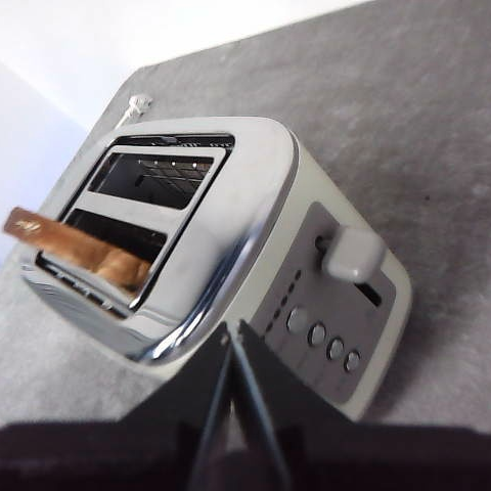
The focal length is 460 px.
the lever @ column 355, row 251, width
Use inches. Roughly 1.3 in.
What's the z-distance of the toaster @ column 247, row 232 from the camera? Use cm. It's about 21.4 cm away.
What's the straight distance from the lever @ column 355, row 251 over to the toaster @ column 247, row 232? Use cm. 5.6 cm or so.
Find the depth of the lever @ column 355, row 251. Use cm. Its depth is about 22.6 cm.
